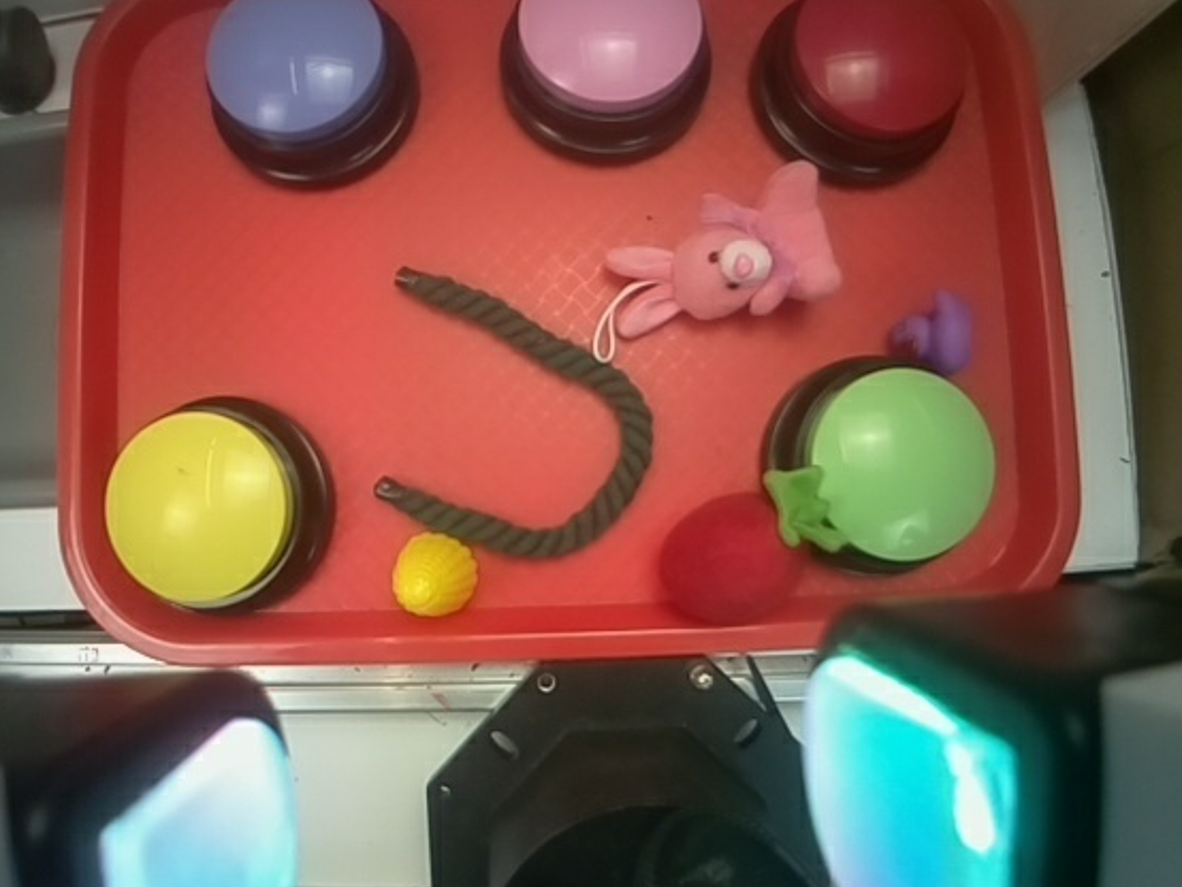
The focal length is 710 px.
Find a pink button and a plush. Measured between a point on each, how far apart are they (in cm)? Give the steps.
Pink button: at (607, 39), depth ≈ 25.9 cm
Plush: at (735, 263), depth ≈ 25.4 cm
Difference in the image plane ≈ 9.9 cm
Depth difference = 25.9 - 25.4 = 0.5 cm
Distance = √(difference in the image plane² + depth difference²) = √(9.9² + 0.5²) = 9.9 cm
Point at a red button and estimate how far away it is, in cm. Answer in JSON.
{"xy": [865, 62], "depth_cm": 26.2}
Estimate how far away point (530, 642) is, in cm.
27.0
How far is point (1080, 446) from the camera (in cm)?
29.9
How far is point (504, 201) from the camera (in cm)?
29.1
